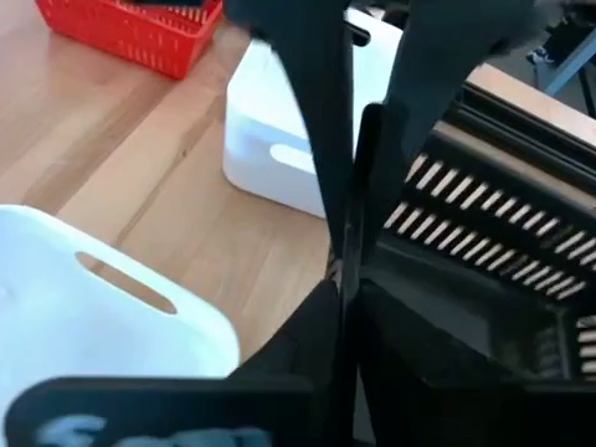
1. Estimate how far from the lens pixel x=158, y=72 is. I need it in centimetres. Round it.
32 centimetres
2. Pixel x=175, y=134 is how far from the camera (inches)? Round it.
12 inches
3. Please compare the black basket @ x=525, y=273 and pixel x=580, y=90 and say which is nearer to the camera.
the black basket @ x=525, y=273
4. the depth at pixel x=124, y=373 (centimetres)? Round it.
21 centimetres
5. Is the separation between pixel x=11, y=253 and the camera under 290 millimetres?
yes
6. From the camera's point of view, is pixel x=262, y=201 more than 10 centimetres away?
yes
